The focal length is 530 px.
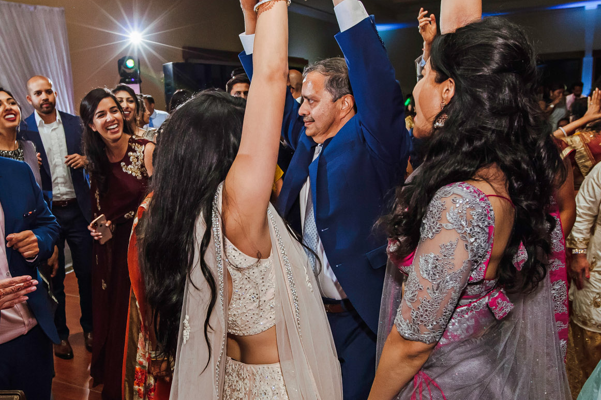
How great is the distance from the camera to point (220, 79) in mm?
9260

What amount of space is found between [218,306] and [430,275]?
0.46m

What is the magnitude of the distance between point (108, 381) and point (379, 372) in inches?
73.8

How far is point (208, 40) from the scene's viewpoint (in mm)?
9444

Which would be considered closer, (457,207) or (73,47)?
(457,207)

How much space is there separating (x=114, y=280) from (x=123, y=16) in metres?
5.68

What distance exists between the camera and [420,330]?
120 centimetres

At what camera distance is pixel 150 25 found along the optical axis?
7.84 m

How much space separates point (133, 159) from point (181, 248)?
1.91 m

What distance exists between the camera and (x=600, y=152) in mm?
3639

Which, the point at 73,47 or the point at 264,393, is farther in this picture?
the point at 73,47

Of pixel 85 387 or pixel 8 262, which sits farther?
pixel 85 387

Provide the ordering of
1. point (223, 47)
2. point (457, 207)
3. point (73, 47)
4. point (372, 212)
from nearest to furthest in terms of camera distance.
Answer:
point (457, 207) → point (372, 212) → point (73, 47) → point (223, 47)

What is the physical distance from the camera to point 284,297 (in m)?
1.23

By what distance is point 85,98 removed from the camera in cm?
302

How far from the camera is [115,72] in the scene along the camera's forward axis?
7.12 meters

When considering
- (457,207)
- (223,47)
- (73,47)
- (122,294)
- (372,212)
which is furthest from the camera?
(223,47)

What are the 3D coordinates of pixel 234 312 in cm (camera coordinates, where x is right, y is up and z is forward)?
(-16, -26, 121)

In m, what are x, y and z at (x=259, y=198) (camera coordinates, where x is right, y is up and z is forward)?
(-0.09, 0.00, 1.09)

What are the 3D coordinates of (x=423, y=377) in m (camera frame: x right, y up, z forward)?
(0.27, -0.41, 1.27)

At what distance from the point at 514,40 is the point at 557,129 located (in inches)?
106

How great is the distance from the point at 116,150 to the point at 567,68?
12.1 meters

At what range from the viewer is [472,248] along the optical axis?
115cm
